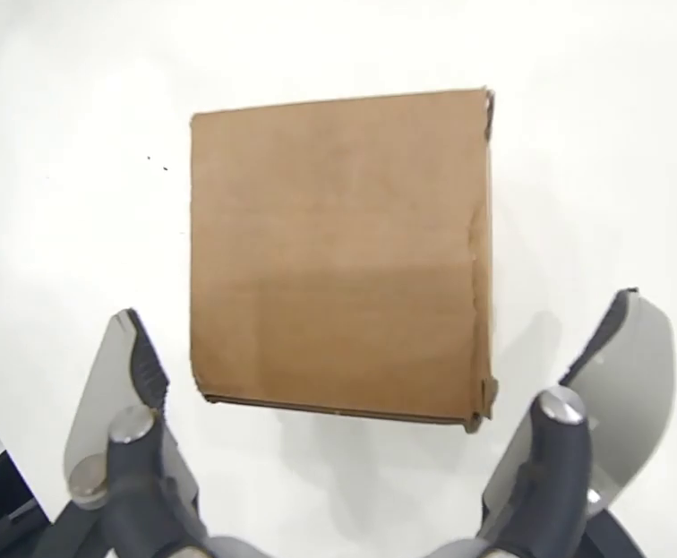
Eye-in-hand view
distance camera to the carton at (338, 256) - 108 mm.
farther object (pixel (664, 479) | pixel (163, 230)) - Pixel (163, 230).
lens-to-pixel (361, 548) distance - 195 mm.
